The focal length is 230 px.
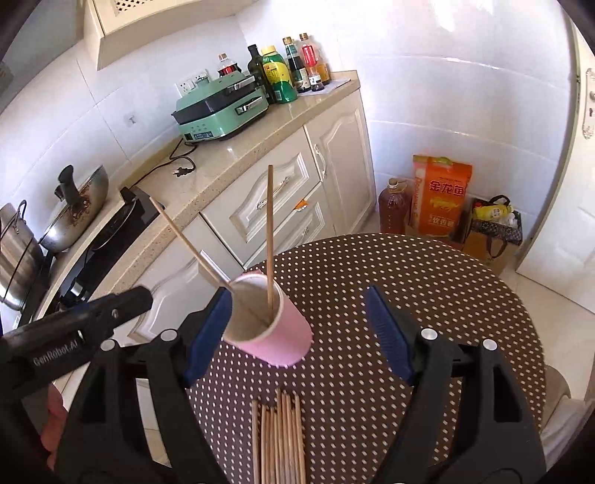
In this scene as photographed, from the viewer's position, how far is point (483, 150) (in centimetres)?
62.3

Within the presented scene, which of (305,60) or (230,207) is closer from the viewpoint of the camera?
(230,207)

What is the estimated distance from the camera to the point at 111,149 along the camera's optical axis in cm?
63.5

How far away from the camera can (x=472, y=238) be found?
723 mm

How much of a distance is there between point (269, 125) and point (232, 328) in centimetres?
56.9

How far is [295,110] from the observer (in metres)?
0.65

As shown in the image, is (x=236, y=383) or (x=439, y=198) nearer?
(x=236, y=383)

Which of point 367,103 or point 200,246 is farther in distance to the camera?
point 367,103

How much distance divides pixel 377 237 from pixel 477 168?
0.74 m

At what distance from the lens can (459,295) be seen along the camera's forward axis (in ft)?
0.77

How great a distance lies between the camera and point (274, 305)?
0.22m

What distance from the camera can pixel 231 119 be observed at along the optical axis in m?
0.59

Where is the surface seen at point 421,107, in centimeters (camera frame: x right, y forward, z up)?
(46.4, 69.3, 46.7)

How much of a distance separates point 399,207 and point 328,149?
0.45 metres

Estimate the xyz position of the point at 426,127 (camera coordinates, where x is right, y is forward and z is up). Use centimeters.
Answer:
(50.1, 73.9, 40.6)

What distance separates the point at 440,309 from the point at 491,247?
673 millimetres

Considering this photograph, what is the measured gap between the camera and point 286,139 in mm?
597

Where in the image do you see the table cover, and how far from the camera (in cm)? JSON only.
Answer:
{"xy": [409, 298], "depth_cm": 26.2}
